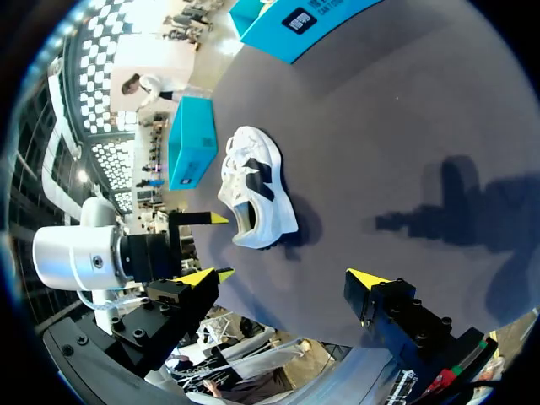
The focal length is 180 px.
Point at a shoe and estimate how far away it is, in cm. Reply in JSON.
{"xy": [251, 191], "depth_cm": 32.2}
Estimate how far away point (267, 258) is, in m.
0.452
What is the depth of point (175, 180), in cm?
69.6
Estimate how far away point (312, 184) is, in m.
0.324
